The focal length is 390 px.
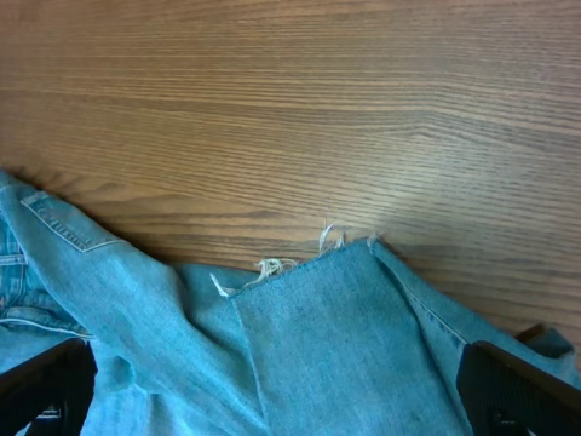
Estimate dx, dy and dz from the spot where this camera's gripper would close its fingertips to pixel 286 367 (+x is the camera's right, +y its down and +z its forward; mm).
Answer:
(0, 87, 225)

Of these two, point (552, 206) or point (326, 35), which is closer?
point (552, 206)

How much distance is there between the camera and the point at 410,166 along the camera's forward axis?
320 mm

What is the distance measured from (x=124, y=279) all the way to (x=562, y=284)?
1.145 ft

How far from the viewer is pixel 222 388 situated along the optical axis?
1.060 ft

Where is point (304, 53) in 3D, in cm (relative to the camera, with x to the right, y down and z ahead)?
(1.2, -14.6, 34.9)

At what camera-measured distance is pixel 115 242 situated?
36.2cm

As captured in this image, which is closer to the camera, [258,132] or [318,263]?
[318,263]

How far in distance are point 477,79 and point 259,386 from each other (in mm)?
297

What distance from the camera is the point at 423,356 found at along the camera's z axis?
0.293 meters

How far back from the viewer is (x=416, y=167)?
1.046 ft

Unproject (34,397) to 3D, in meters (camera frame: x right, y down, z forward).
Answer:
(-0.048, 0.033, 0.071)

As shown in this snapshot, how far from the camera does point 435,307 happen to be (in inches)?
10.95

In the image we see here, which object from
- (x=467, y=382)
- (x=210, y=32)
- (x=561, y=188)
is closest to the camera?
(x=467, y=382)

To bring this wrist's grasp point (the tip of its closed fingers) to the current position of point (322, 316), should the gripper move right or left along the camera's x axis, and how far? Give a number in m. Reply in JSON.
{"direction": "right", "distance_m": 0.030}

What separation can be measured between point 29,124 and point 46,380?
0.489 meters

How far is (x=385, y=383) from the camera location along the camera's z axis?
0.984ft

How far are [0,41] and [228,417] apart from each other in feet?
1.706

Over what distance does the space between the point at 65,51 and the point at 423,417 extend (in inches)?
20.15

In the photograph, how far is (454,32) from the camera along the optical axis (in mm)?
309

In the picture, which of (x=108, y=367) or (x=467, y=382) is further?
(x=108, y=367)

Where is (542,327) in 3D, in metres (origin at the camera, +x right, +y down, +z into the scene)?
(0.184, 0.080, 0.291)

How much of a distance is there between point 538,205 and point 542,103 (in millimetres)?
74

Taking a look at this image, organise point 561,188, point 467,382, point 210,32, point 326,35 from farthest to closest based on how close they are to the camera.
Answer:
point 210,32
point 326,35
point 561,188
point 467,382

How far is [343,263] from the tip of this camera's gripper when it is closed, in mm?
233

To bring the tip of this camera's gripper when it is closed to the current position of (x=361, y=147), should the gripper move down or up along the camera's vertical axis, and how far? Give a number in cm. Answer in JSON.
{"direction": "up", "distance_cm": 9.4}

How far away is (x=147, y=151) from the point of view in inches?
15.85
